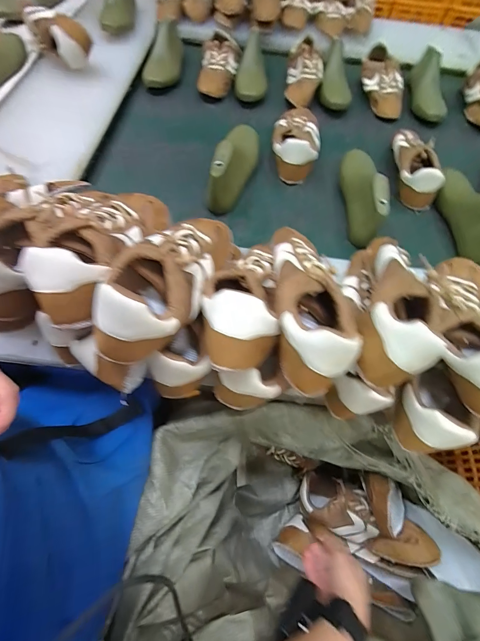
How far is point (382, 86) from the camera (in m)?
0.786
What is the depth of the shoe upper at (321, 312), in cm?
31.8
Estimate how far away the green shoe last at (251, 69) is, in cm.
80.8
